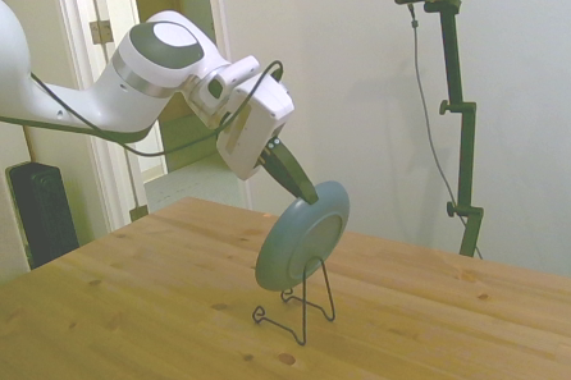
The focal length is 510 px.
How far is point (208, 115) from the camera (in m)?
0.701
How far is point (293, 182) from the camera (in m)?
0.681
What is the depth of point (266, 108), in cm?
62.4
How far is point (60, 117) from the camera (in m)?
0.618
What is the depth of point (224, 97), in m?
0.671
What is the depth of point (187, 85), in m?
0.702
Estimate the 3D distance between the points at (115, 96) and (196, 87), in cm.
10.9
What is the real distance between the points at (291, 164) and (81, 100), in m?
0.289
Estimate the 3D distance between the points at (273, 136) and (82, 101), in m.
0.255
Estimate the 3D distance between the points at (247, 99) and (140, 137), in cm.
17.2
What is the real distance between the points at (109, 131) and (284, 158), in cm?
23.9
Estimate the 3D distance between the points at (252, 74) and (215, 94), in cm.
5.8
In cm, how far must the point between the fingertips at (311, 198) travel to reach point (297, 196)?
1.9
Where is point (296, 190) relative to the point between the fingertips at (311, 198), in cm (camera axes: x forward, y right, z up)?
-0.3, -2.1, 1.3
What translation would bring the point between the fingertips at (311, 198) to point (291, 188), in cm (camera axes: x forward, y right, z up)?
0.5, -2.8, 1.3
